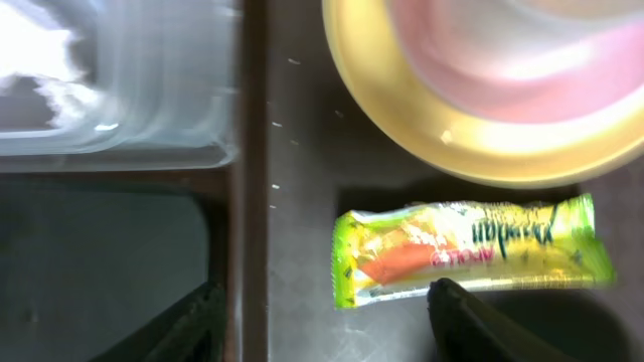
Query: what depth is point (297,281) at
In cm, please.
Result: Roughly 18.9 cm
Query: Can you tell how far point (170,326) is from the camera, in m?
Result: Roughly 0.066 m
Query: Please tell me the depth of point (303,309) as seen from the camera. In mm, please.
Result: Roughly 189 mm
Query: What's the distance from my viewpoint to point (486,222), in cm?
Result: Roughly 17.2 cm
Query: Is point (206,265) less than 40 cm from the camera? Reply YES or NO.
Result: YES
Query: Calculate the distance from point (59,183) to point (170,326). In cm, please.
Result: Roughly 19.5 cm
